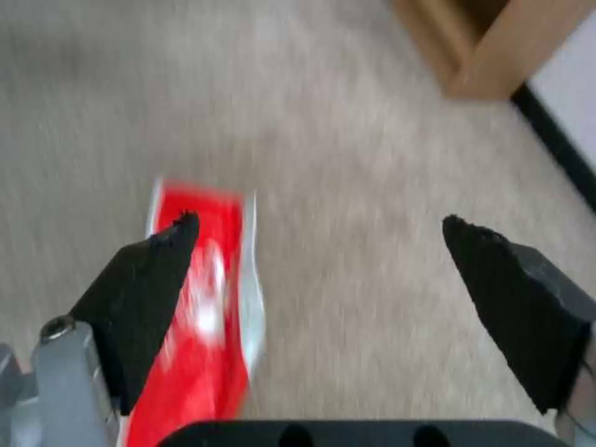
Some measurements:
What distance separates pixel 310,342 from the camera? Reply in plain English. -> Estimated at 0.260 metres.
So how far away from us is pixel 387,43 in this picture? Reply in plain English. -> The depth is 0.582 metres.
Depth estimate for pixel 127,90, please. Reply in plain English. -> Pixel 127,90 sits about 0.284 metres away.
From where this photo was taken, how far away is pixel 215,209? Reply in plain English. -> Pixel 215,209 sits about 0.228 metres away.
